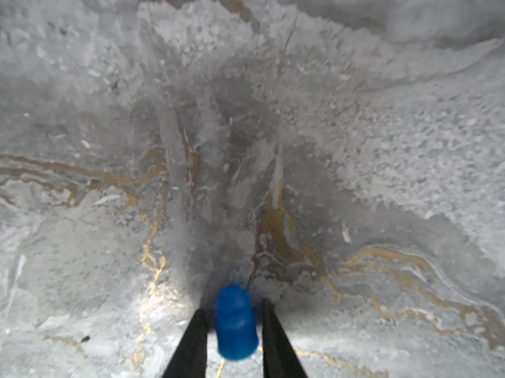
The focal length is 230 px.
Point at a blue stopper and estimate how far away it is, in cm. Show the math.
Position in the image: (235, 325)
Edges: (215, 325), (255, 320)
Span in the image = √((255 − 215)² + (325 − 320)²) = 40 px
Real span ≈ 1.5 cm
Depth = focal length × real span / span in the image = 230 × 1.5 / 40 = 8.6 cm
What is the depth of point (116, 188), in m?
0.087
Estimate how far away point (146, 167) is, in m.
0.086
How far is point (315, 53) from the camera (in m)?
0.078
